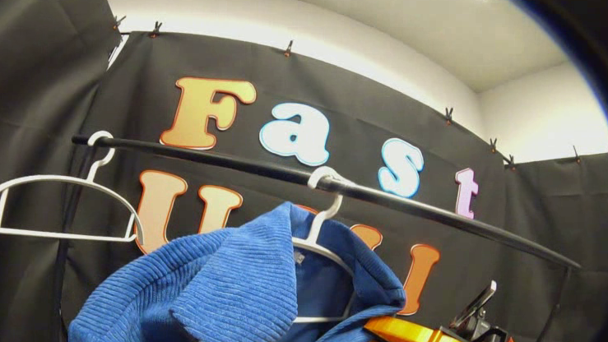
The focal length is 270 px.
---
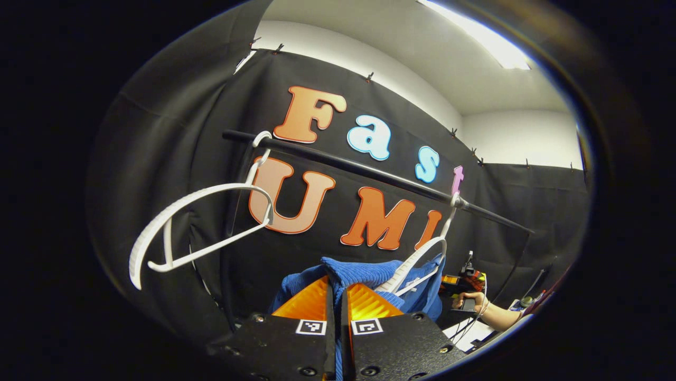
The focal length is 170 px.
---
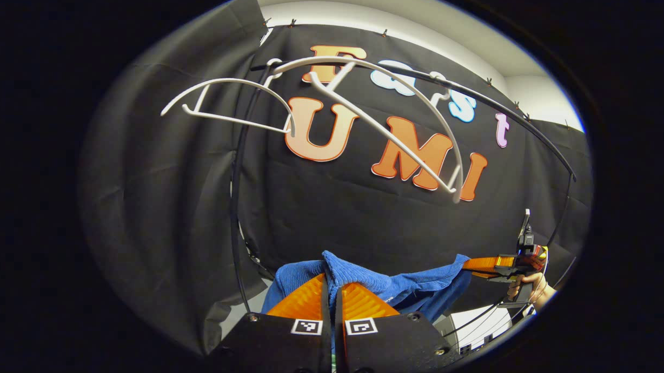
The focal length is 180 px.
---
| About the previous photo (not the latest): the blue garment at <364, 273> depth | 12.5 cm |
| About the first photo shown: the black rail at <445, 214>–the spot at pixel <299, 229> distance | 17.6 cm |
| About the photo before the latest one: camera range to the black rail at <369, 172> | 23.6 cm |
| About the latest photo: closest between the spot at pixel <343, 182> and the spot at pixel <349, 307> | The spot at pixel <349, 307> |
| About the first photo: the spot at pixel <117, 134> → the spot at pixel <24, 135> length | 33.5 cm |
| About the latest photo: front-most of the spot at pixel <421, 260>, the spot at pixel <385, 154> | The spot at pixel <385, 154> |
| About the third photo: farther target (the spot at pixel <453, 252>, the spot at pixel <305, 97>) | The spot at pixel <453, 252> |
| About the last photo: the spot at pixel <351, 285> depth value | 10.9 cm |
